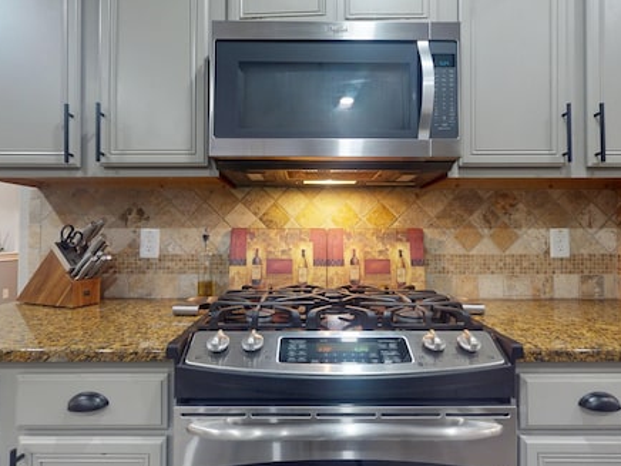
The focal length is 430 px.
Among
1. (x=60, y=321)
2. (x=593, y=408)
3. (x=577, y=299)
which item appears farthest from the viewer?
(x=577, y=299)

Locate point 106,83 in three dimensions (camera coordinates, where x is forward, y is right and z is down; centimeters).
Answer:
(149, -72, -52)

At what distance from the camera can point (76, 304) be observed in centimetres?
160

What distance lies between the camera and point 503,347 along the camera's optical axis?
3.68 ft

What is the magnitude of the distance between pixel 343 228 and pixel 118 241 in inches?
38.5

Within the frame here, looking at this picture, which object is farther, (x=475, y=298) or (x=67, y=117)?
(x=475, y=298)

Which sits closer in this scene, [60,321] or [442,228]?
[60,321]

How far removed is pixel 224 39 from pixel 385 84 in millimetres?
553

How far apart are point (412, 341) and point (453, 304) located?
339 millimetres

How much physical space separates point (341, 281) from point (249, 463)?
883 mm

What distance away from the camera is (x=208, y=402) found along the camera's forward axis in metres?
1.04

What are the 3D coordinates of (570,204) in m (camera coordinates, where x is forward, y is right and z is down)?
(1.86, 1.13, -0.12)

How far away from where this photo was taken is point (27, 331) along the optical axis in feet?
4.01

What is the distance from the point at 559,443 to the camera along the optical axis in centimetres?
107

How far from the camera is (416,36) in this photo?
4.59ft

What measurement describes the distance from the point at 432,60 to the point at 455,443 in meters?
1.13

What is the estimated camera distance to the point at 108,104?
149 cm

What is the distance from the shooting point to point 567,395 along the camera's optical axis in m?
1.08

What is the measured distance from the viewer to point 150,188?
6.06 feet

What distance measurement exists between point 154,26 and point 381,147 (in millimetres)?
900

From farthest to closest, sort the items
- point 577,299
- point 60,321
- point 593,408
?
point 577,299 > point 60,321 > point 593,408

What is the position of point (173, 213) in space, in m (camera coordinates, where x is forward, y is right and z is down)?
(1.85, -0.60, -0.09)
